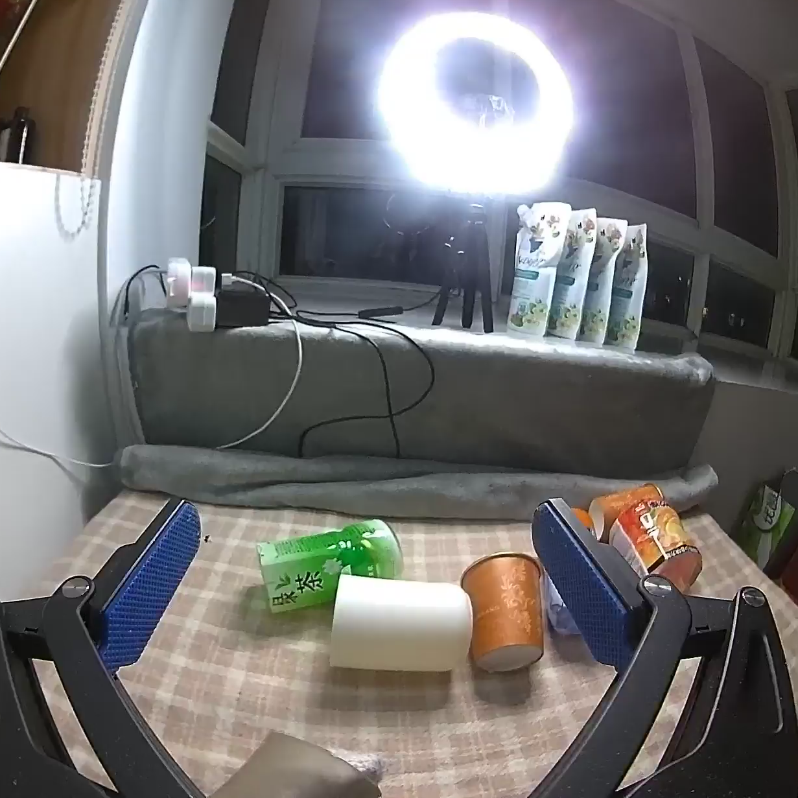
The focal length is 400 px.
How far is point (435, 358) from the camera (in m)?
0.439
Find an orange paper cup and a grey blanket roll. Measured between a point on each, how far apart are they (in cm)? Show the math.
Orange paper cup: at (502, 585), depth ≈ 26.7 cm
Grey blanket roll: at (361, 486), depth ≈ 44.3 cm
Difference across the image ≈ 11.7 cm
Depth difference = 44.3 - 26.7 = 17.6 cm
Distance = sqrt(difference across the image^2 + depth difference^2) = sqrt(11.7^2 + 17.6^2) = 21.1 cm
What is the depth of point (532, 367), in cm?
43.9
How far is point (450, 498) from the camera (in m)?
0.433
